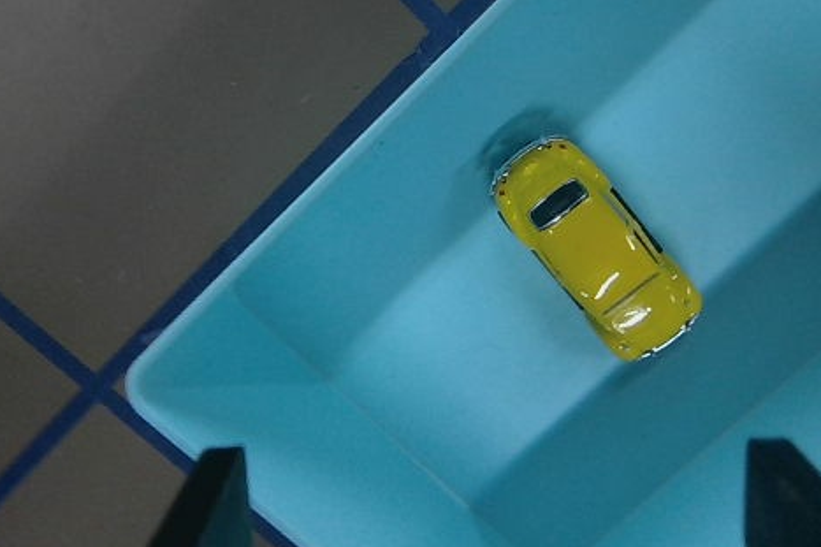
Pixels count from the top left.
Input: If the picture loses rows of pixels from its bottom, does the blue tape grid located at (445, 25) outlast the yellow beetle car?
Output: yes
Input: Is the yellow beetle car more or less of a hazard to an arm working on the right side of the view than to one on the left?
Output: more
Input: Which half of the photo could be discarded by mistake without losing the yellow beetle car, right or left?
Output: left
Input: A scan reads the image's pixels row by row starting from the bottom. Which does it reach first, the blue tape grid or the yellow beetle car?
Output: the yellow beetle car
